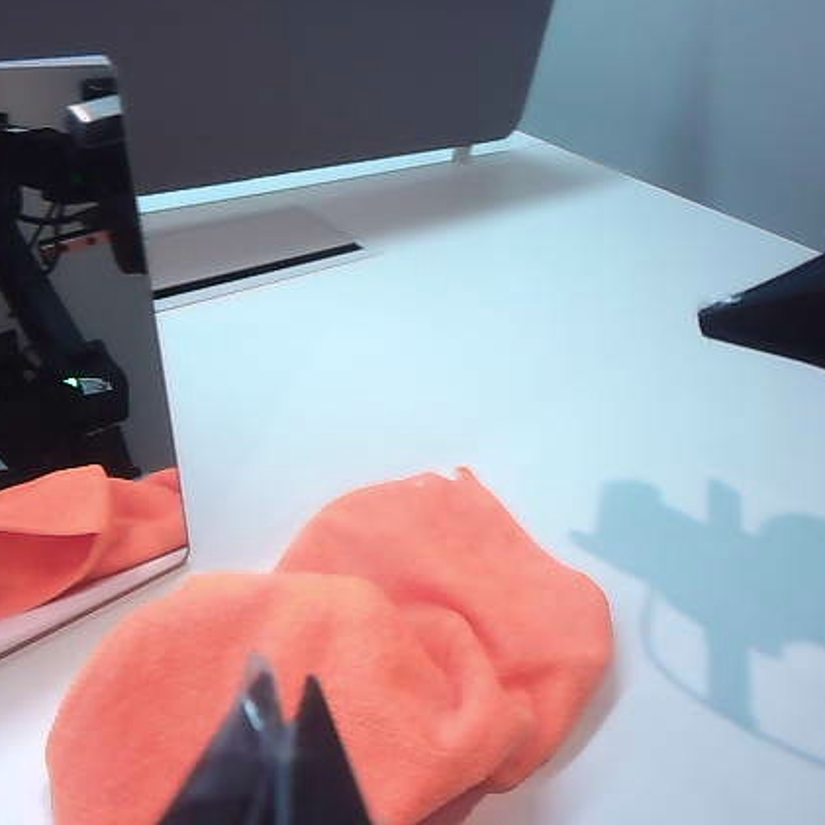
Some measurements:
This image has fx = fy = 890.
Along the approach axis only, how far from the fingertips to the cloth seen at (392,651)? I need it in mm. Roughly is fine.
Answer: approx. 176 millimeters
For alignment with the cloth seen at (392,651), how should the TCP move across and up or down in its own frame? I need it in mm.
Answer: 16 millimeters to the right, 181 millimeters down
